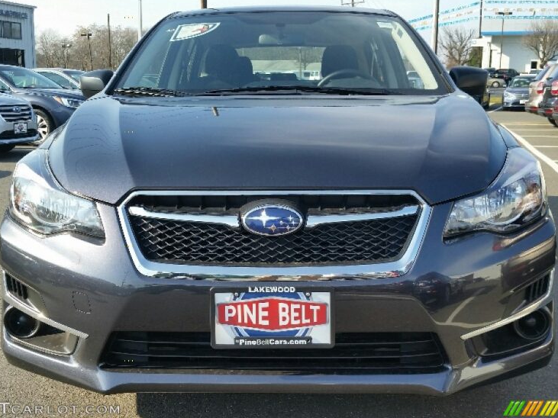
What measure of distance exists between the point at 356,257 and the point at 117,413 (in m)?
1.17

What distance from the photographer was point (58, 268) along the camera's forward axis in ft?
7.03

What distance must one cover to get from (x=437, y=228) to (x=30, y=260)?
4.21 feet

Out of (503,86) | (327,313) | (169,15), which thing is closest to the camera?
(327,313)

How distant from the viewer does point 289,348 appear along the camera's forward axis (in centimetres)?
208

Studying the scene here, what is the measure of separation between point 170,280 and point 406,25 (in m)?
2.39

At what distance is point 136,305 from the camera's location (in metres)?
2.06

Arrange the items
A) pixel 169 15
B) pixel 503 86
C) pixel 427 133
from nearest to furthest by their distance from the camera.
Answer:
pixel 427 133 < pixel 169 15 < pixel 503 86

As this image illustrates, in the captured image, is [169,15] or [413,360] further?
[169,15]

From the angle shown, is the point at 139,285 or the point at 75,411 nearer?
the point at 139,285

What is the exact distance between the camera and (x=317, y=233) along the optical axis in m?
2.10

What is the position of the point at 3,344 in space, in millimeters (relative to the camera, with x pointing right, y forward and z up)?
(-935, 2342, -460)

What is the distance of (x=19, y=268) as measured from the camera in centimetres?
224

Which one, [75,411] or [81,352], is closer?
[81,352]

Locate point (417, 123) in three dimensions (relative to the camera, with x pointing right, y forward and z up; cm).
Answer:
(52, 258, 32)

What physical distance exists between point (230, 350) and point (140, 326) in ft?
0.92

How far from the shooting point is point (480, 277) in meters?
2.11

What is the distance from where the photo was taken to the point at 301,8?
3.91m

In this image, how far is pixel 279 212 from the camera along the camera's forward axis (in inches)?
82.4

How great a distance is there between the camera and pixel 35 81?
12.7 meters

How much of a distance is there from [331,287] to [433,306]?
0.32 metres

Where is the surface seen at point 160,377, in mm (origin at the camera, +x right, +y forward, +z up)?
(-357, 2084, -508)

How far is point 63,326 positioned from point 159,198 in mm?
506
